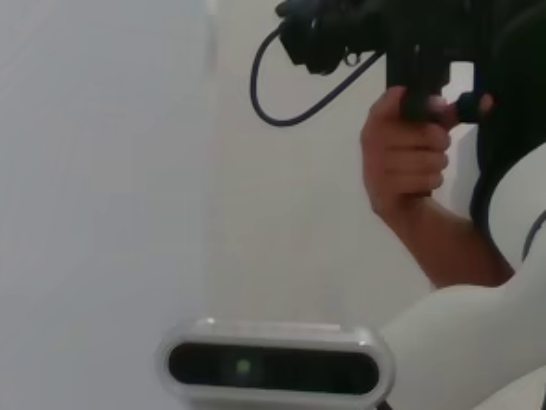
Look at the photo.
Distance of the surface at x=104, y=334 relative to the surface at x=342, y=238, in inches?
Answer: 39.3 in.
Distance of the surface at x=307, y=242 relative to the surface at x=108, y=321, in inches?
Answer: 38.8 in.
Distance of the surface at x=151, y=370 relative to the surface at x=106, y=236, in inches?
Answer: 4.0 in.
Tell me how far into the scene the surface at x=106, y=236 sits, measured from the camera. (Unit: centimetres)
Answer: 80.6 cm.
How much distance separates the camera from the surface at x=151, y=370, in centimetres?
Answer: 79.4 cm.
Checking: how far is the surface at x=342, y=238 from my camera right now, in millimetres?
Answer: 1770 mm.
